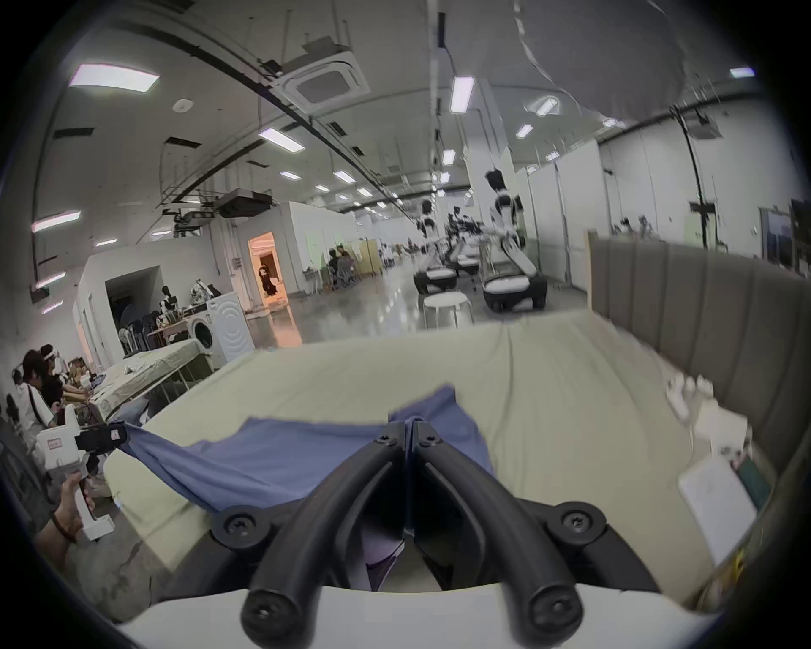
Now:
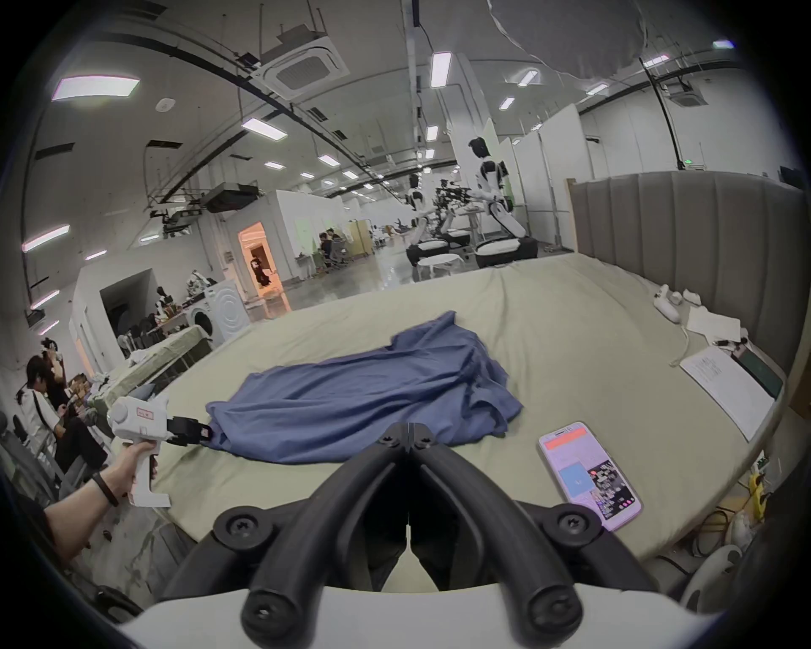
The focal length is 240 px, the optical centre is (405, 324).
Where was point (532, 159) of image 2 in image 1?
[546, 191]
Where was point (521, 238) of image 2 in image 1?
[531, 276]
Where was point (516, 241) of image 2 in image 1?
[526, 280]
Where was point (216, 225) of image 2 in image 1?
[228, 230]
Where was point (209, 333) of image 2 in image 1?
[208, 346]
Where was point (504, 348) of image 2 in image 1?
[503, 451]
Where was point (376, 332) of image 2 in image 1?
[374, 399]
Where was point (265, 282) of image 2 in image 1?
[271, 291]
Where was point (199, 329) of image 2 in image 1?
[197, 343]
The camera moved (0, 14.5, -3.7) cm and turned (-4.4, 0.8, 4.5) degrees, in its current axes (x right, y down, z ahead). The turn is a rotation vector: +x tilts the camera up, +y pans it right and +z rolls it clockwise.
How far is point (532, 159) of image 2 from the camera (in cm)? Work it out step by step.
Match in image 1: (546, 191)
Lens distortion: too large to triangulate
Depth by eye ≈ 273.6 cm
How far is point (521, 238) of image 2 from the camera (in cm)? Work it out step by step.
Match in image 1: (531, 276)
Lens distortion: too large to triangulate
Depth by eye ≈ 234.9 cm
